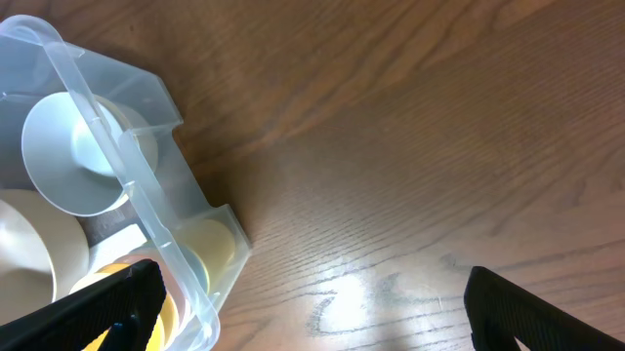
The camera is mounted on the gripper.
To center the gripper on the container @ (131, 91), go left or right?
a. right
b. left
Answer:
b.
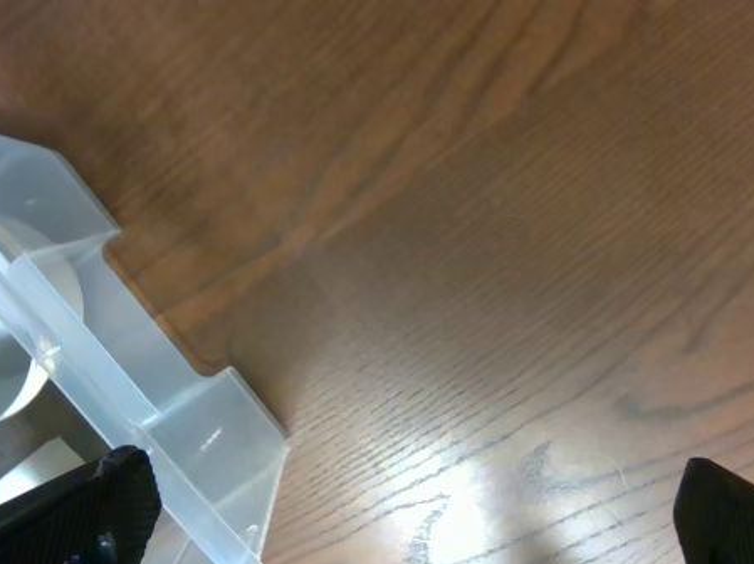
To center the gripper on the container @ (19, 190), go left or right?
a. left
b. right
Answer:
a.
